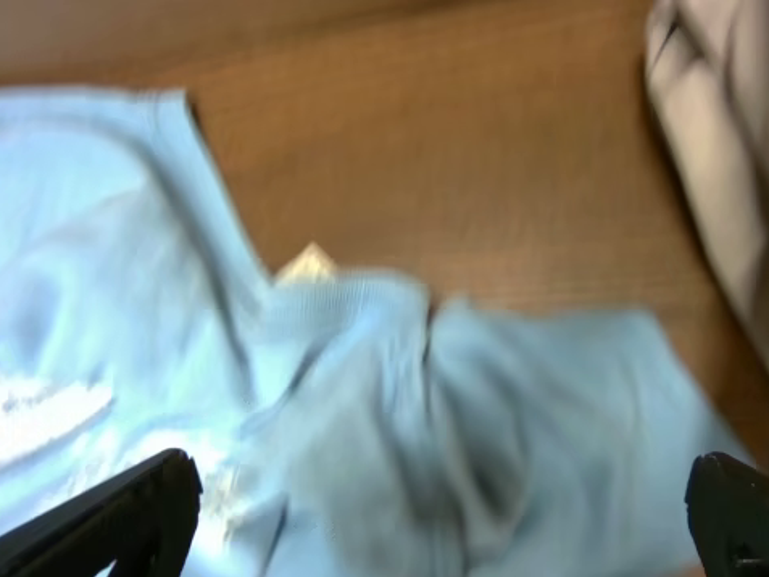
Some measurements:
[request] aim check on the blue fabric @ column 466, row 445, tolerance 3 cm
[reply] No.
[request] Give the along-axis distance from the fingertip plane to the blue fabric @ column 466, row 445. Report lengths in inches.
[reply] 3.7 in.
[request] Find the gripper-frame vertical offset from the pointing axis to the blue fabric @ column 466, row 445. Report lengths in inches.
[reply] Down 3.0 in.
